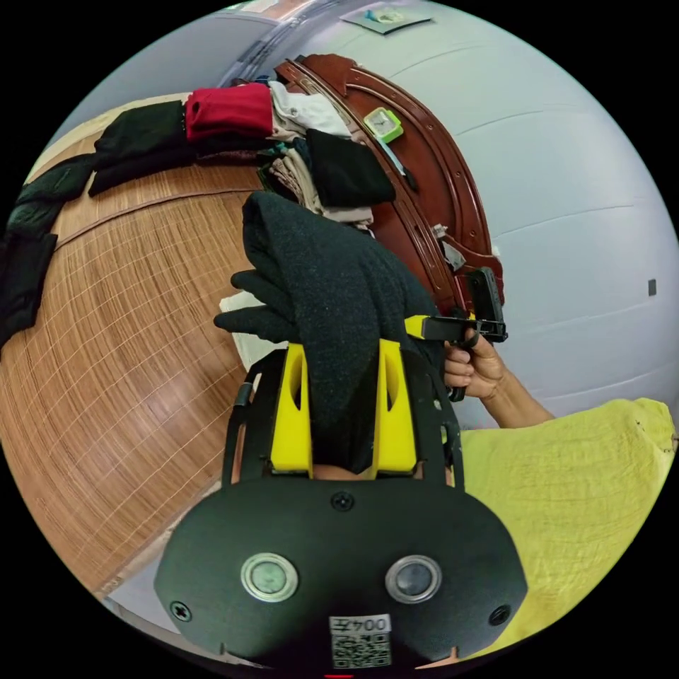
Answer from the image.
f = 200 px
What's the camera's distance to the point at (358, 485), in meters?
0.050
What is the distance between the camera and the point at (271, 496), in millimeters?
46
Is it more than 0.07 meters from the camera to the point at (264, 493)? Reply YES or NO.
NO
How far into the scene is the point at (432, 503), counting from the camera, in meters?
0.044
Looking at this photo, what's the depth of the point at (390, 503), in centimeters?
4.6
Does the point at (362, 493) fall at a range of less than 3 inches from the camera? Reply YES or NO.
YES
